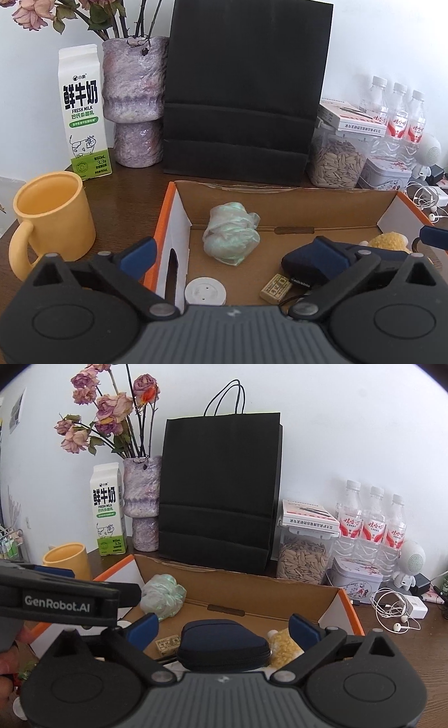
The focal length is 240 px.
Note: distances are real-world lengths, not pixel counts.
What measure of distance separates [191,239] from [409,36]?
2.034 ft

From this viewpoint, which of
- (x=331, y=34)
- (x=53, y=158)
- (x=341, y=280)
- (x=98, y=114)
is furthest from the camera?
(x=53, y=158)

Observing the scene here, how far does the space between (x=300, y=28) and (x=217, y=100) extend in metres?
0.18

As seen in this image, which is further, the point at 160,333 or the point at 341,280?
the point at 341,280

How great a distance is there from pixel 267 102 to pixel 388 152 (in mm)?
319

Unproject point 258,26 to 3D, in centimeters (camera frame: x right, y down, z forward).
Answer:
(5.0, -23.8, 31.9)

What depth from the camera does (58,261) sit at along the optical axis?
76 millimetres

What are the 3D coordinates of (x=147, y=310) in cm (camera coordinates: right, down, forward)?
(-2.2, 3.6, 5.9)

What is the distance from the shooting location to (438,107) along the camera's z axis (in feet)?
1.42

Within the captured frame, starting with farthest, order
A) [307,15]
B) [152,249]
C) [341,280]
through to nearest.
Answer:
[307,15] → [152,249] → [341,280]

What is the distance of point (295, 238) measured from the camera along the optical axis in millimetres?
309

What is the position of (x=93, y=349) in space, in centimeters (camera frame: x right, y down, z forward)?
(-3.0, 3.8, 4.0)

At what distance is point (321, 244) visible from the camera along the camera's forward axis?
4.75 inches

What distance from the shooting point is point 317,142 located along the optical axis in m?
0.41

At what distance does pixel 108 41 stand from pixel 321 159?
0.42 m

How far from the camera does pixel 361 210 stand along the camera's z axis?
1.021 feet

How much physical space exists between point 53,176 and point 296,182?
39.1 centimetres

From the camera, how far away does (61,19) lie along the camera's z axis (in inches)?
10.08

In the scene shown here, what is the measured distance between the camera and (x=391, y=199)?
0.31 meters

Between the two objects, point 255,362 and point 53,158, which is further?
point 53,158

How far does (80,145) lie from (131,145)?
97mm

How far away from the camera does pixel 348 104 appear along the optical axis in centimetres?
44.4

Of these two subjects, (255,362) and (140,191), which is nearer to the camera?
(255,362)
